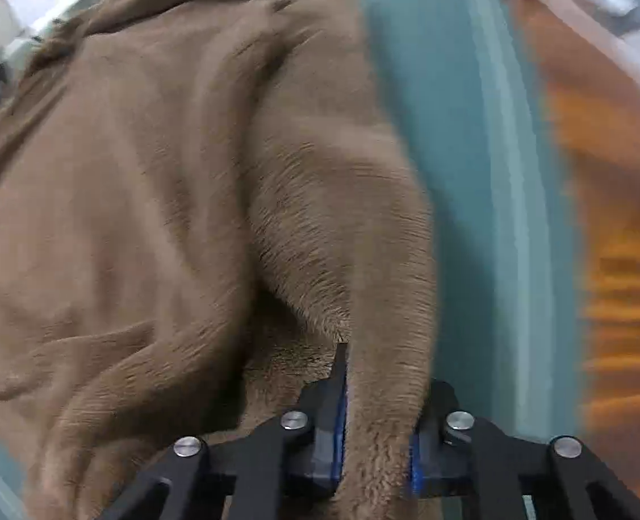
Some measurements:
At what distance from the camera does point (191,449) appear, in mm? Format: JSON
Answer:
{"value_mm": 67}
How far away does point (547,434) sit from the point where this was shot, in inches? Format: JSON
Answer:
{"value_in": 4.9}
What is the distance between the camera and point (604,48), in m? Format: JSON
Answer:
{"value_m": 0.247}
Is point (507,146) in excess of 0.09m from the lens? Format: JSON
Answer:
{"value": true}
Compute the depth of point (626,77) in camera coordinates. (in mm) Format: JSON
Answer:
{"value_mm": 223}
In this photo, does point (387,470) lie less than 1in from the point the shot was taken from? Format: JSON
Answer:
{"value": false}
